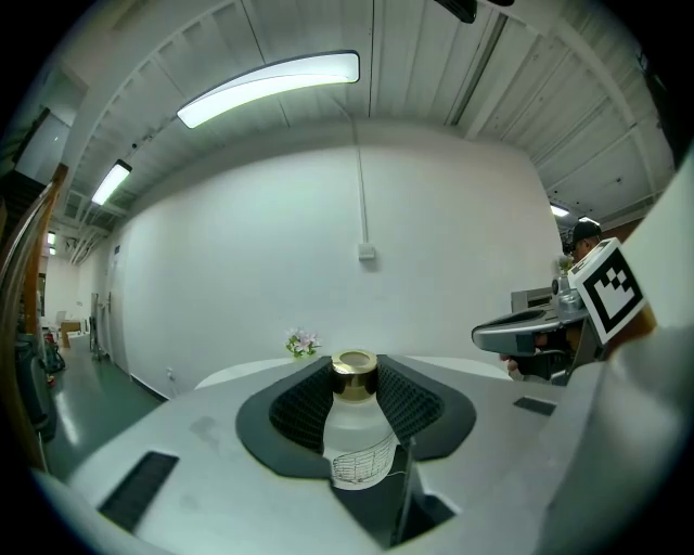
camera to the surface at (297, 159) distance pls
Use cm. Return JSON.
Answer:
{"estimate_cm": 102.6}
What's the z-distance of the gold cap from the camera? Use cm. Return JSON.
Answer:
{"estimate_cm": 8.6}
